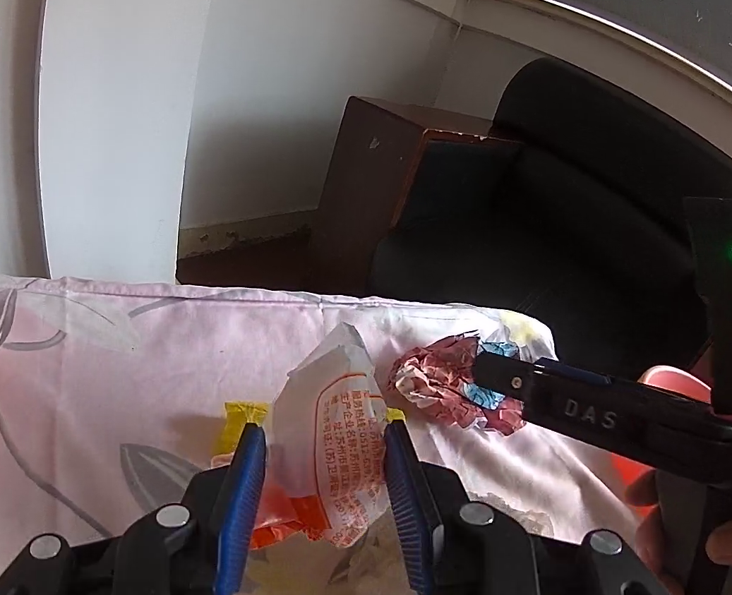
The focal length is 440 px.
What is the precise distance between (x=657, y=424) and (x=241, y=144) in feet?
3.714

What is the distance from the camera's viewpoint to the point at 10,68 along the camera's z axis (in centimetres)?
45.5

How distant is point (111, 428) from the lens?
0.597 ft

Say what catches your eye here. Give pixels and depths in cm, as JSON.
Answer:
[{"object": "white printed wrapper", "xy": [330, 447], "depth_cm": 11.5}, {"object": "cloth-covered desk", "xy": [104, 384], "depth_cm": 20.0}]

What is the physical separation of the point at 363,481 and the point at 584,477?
0.203 meters

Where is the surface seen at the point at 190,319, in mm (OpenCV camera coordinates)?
(-106, 13, 249)

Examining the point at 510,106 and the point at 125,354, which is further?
the point at 510,106

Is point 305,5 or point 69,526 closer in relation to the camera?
point 69,526

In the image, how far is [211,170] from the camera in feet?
3.449

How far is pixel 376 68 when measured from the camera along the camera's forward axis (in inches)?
47.81

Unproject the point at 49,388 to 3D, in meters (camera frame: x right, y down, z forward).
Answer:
(-0.167, 0.046, 0.183)

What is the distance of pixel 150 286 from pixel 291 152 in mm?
1039

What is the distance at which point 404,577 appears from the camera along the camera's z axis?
141mm

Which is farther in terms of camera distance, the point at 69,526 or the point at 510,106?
the point at 510,106

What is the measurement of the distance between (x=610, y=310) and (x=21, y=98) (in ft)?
3.903

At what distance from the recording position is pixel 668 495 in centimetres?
13.3

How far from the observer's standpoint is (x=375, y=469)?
11.4 cm

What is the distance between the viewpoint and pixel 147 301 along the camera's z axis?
24.4 centimetres
